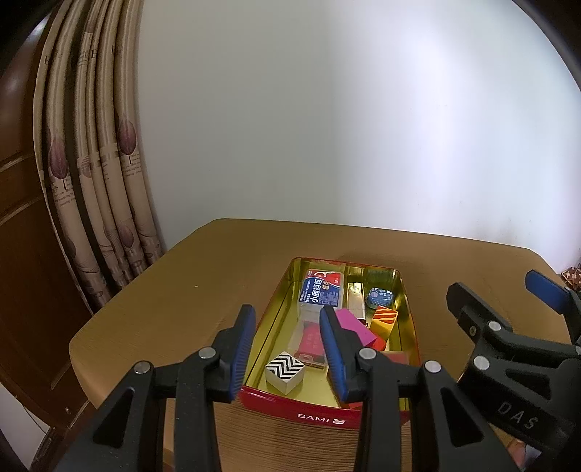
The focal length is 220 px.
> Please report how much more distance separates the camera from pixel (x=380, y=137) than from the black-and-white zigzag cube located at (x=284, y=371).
approximately 12.0 in
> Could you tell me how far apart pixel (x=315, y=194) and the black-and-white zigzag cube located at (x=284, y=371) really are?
approximately 19.8 in
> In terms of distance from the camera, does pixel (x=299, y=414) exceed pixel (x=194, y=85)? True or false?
false
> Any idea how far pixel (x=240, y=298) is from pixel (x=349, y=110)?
approximately 20.4 in
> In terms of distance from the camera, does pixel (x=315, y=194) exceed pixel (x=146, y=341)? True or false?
true
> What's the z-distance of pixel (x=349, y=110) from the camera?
approximately 18.8 in
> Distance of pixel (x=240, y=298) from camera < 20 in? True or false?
true
